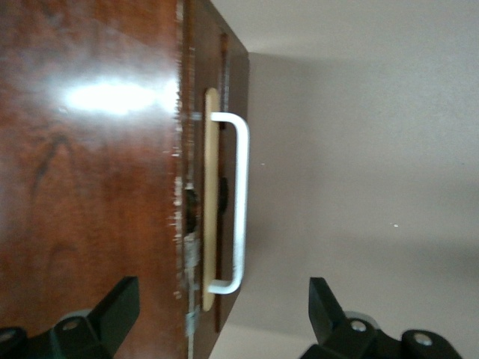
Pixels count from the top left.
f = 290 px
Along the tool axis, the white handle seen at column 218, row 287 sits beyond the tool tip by 10.2 cm.
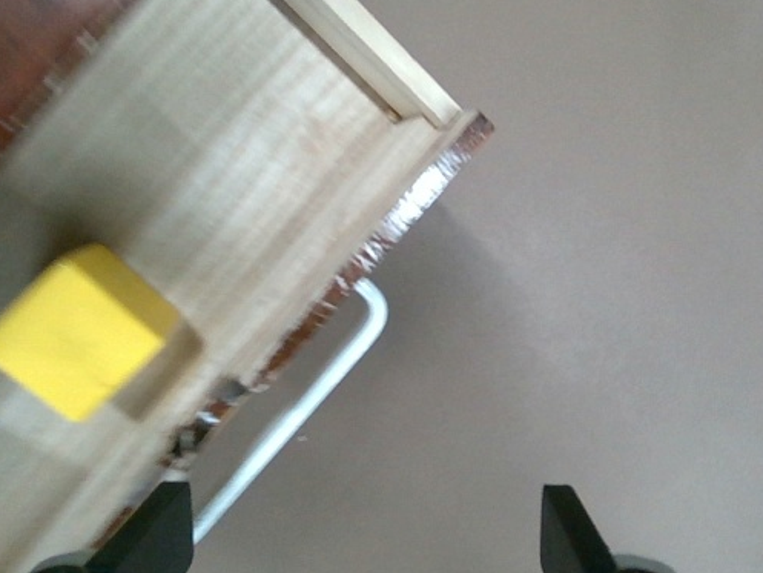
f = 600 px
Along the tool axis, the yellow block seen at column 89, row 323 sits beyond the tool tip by 6.5 cm.
